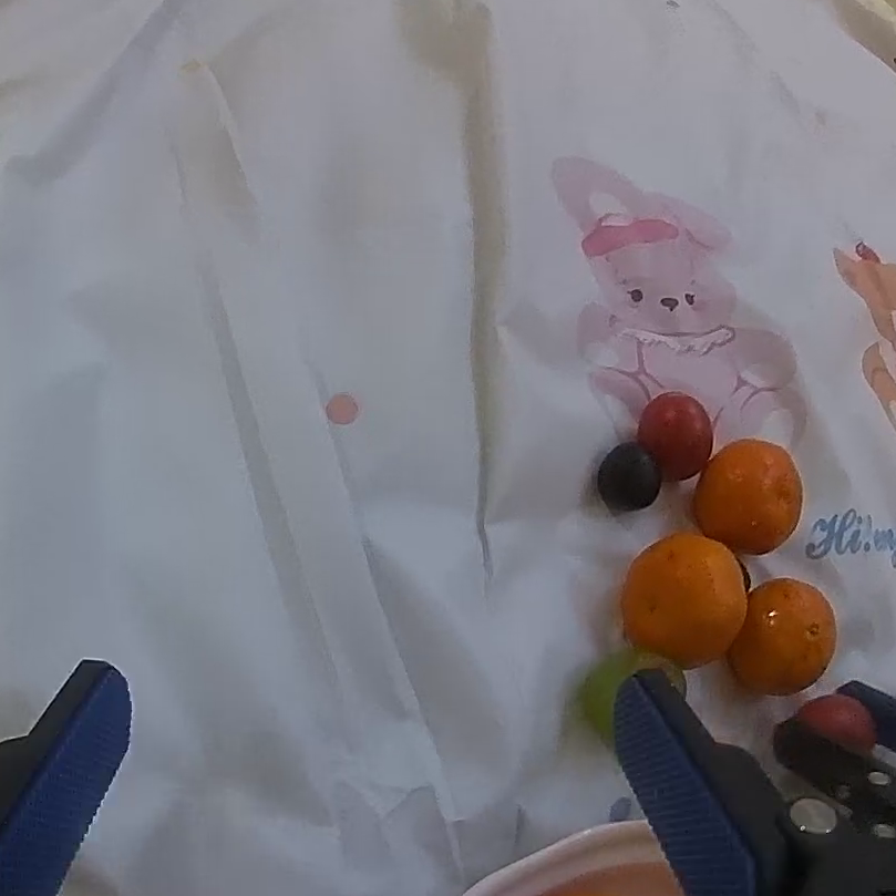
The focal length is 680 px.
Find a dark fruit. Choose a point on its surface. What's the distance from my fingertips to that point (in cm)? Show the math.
Where the fingertips would meet: at (369, 669), depth ≈ 13.1 cm
Dark fruit: at (627, 476), depth ≈ 23.0 cm
Forward = object depth − fingertip depth = 23.0 − 13.1 = 9.9 cm
Right of the fingertips ≈ 9.1 cm
Down from the fingertips ≈ -4.0 cm
Straight-line distance = √(forward² + right² + down²) = √(9.9² + 9.1² + (-4.0)²) = 14.0 cm
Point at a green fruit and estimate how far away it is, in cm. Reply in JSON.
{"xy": [596, 701], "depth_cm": 19.7}
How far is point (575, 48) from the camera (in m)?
0.324
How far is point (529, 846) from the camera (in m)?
0.181
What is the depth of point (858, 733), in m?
0.185
